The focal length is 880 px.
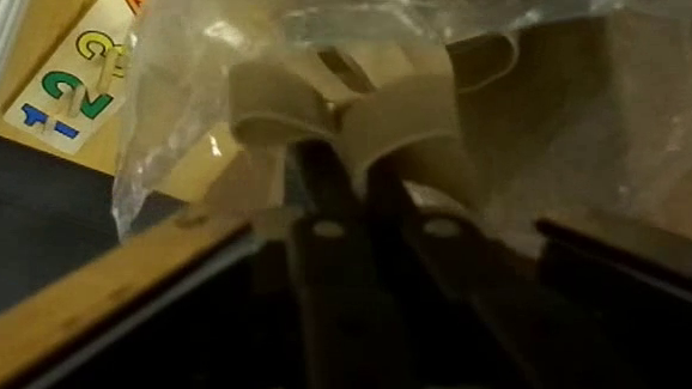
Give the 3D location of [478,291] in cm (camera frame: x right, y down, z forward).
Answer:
(1.5, 1.1, 11.0)

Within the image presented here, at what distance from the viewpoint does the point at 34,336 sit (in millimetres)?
98

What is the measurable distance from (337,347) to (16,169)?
52.7 centimetres

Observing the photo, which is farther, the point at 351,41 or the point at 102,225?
the point at 102,225

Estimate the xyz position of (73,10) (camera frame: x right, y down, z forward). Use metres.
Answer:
(-0.149, -0.101, 0.463)

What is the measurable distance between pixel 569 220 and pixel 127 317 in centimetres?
6.6

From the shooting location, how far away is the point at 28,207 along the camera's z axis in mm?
593

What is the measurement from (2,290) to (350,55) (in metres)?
0.480

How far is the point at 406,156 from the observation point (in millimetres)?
165

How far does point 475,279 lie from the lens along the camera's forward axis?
11.7 cm

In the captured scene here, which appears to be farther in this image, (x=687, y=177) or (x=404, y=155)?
(x=687, y=177)

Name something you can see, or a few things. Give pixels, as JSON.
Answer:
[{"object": "tan band", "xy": [404, 117]}]

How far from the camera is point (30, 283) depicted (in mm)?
590

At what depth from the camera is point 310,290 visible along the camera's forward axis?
109mm

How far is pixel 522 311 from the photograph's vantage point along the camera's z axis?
0.106 meters

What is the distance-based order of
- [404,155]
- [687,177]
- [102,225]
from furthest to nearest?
[102,225] → [687,177] → [404,155]

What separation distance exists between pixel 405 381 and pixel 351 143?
3.04 inches

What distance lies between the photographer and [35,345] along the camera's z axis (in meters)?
0.096
